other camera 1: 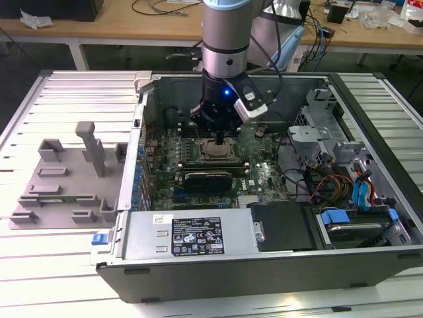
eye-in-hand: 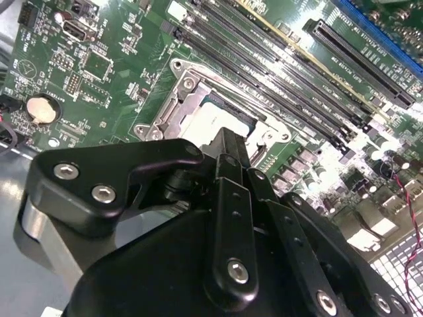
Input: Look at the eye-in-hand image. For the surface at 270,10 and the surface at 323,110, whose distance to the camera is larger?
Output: The surface at 323,110
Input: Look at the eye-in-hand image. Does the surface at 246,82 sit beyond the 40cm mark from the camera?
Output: No
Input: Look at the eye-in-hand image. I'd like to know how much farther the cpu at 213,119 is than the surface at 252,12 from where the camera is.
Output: 2.6cm
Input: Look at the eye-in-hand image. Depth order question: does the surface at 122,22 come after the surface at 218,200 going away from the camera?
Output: Yes
